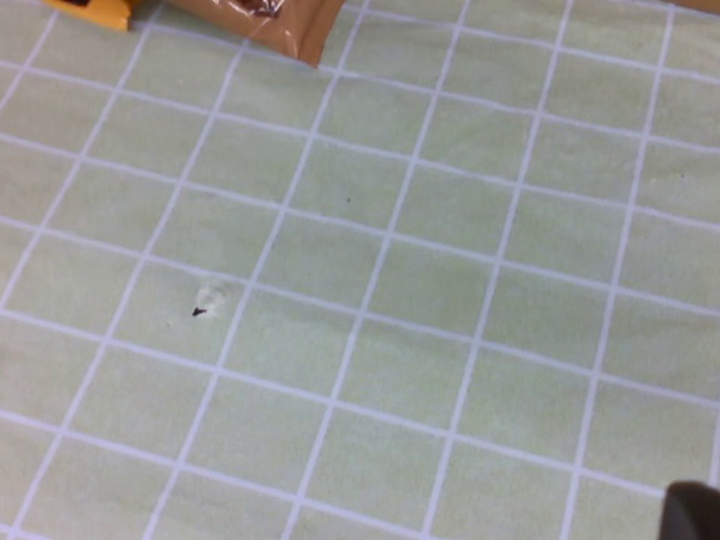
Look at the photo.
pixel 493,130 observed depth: 0.393 meters
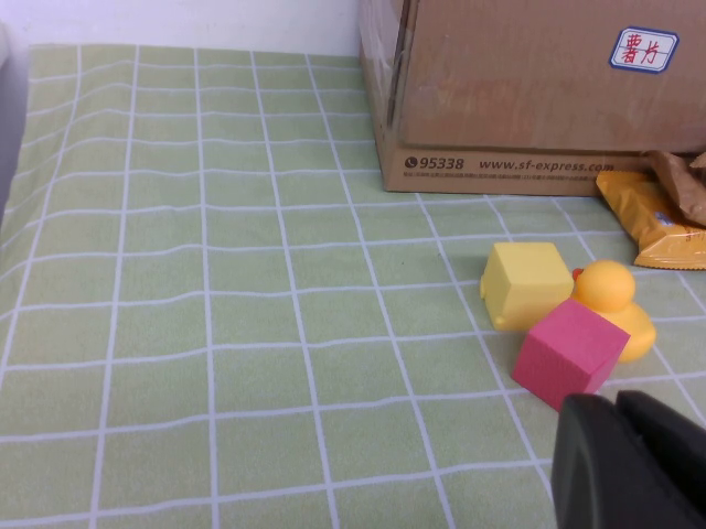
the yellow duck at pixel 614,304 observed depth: 0.353 meters
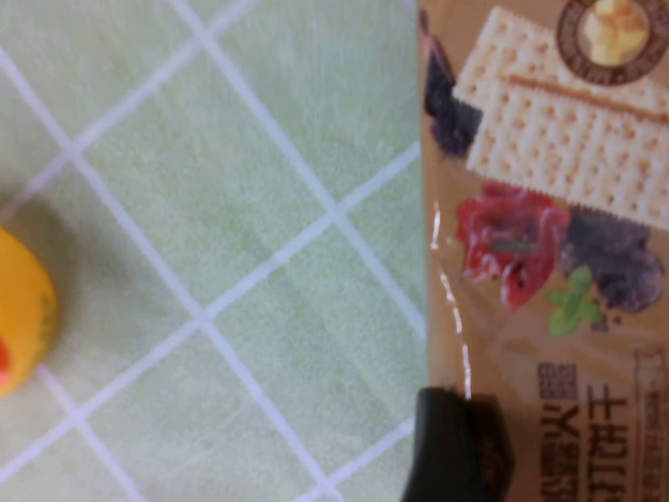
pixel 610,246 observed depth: 0.091 meters
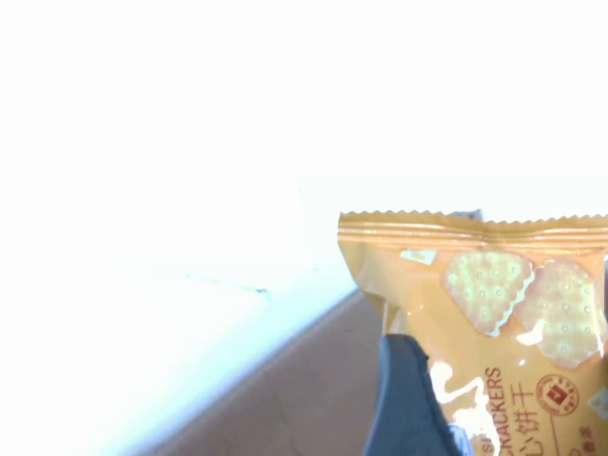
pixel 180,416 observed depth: 0.313 meters
